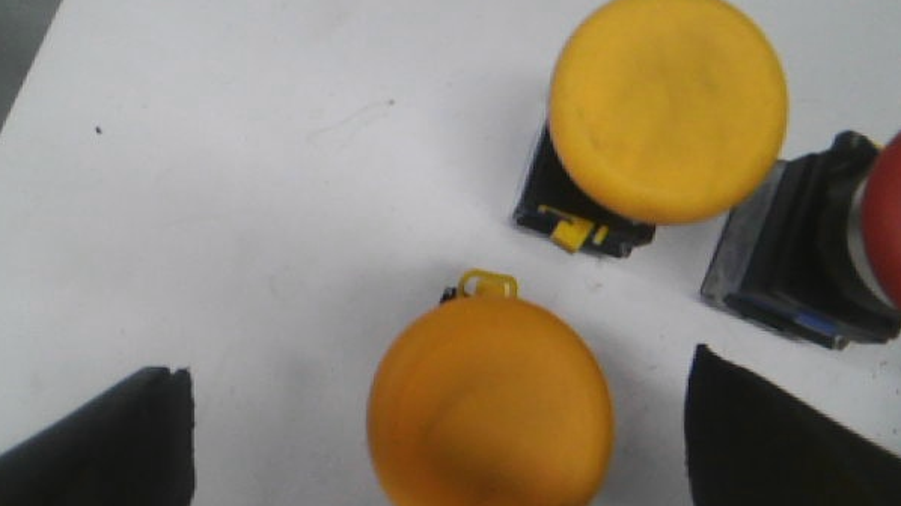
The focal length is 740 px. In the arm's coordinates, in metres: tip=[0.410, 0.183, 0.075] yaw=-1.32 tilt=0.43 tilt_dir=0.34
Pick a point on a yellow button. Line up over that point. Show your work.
Yellow button: pixel (669, 92)
Where the gripper would land: (438, 457)
Error right in the image ≈ 0.034 m
Error up in the image ≈ 0.058 m
Image right, in the arm's axes = (cos(yaw), sin(yaw)) = (cos(-1.32), sin(-1.32)) = (0.248, -0.969)
Image up, in the arm's axes = (-sin(yaw), cos(yaw)) = (0.969, 0.248)
Move = error right × image right + error up × image up = 0.034 × (0.248, -0.969) + 0.058 × (0.969, 0.248) = (0.065, -0.019) m
Goal = tip + move = (0.410, 0.183) + (0.065, -0.019) = (0.475, 0.164) m
Length of the move = √(0.065² + (-0.019)²) = 0.068 m
Lined up already (within 0.02 m)? 0.068 ≥ 0.02, so no
